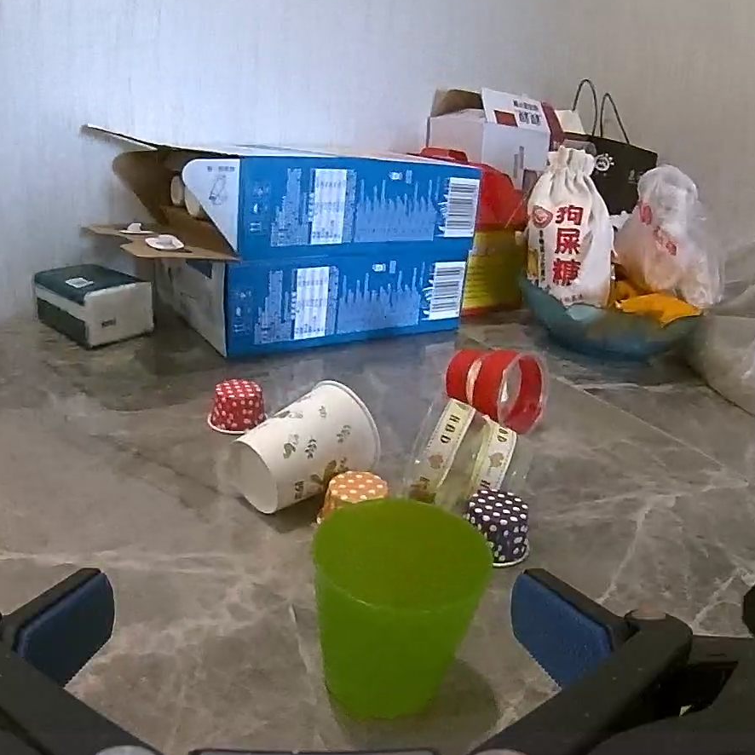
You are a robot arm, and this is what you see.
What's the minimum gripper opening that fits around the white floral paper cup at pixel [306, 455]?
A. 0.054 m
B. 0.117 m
A
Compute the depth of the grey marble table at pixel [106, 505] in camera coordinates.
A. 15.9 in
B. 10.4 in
A
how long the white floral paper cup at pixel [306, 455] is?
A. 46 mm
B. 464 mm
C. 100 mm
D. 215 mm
C
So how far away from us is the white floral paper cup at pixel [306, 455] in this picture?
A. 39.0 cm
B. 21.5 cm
A
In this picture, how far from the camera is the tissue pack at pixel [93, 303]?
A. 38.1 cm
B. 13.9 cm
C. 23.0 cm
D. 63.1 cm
D
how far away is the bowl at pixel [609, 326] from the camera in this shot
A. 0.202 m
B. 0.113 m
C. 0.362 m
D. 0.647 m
D
